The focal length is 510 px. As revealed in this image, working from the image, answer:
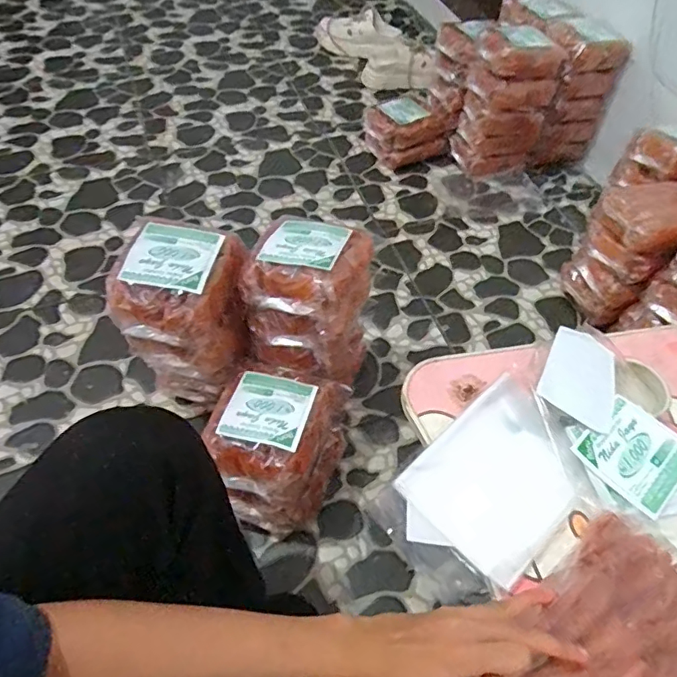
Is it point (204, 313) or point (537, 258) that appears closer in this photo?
point (204, 313)

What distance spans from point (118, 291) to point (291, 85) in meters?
0.953

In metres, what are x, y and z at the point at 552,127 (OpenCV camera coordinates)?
(0.454, -0.446, 1.058)

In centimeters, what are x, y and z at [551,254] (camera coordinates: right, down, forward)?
(42.5, -16.8, 99.7)

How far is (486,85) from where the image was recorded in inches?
38.11

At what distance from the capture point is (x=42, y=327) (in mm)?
862

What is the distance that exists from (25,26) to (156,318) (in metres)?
1.188

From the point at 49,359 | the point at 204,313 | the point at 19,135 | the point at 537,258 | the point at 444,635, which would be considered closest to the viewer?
the point at 444,635

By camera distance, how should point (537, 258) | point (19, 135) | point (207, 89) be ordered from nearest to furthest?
1. point (537, 258)
2. point (19, 135)
3. point (207, 89)

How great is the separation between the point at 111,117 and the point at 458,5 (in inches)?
42.22

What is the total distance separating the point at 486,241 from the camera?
1016 millimetres

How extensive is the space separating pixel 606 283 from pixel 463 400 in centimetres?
44.3

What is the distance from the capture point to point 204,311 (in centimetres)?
57.2

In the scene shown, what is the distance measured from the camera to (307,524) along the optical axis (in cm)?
69.7

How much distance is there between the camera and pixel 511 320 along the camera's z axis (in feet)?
2.991

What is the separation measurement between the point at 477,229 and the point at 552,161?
0.288 meters

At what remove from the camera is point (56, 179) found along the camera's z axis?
3.492 feet

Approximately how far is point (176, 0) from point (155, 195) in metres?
0.785

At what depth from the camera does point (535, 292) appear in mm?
943

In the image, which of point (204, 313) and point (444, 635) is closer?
point (444, 635)

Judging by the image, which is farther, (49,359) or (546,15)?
(546,15)

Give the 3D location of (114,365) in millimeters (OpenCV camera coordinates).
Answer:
(-353, 42, 836)

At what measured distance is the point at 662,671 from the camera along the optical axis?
35.6 centimetres
